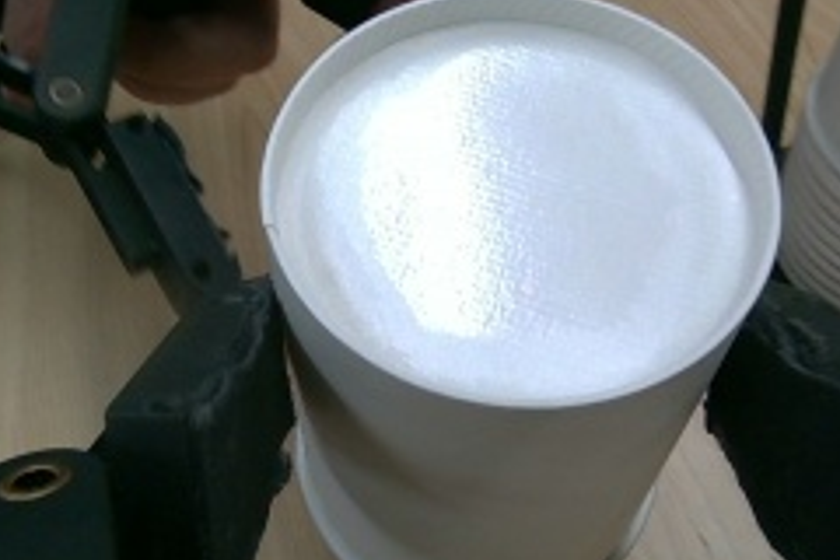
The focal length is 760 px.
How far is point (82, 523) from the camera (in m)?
0.061
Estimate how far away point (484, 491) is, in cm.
8.4
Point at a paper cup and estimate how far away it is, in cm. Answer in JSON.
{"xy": [519, 201], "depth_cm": 8.5}
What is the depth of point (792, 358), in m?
0.080
